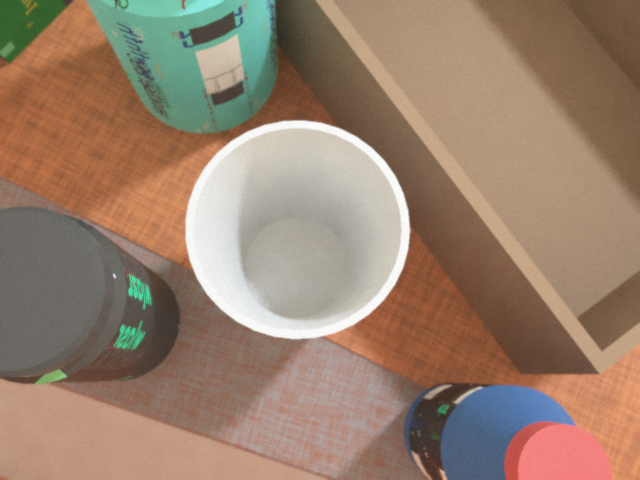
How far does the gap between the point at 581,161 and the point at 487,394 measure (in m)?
0.185

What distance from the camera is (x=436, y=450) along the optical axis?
25.8cm

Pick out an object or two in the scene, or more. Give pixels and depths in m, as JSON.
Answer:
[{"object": "jar", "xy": [77, 303], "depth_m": 0.204}]

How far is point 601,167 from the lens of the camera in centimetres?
36.5

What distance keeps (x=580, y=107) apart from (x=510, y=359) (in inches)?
6.13

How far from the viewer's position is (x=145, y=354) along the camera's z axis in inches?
11.14

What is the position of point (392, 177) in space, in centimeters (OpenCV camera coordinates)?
(2.9, -2.5, 25.4)

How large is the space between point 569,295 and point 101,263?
0.834 ft

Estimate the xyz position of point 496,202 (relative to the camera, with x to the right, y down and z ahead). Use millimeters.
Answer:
(101, -21, 358)

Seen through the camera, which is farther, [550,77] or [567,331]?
[550,77]

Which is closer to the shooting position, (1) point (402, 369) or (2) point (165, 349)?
(2) point (165, 349)

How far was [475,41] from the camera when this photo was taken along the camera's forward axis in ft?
1.243

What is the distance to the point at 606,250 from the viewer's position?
0.355 meters

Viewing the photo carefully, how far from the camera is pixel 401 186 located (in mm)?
330

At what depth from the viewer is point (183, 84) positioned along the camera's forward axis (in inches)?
11.64

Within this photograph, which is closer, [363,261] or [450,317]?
[363,261]

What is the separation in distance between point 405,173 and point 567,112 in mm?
126

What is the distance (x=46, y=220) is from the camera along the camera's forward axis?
0.688ft
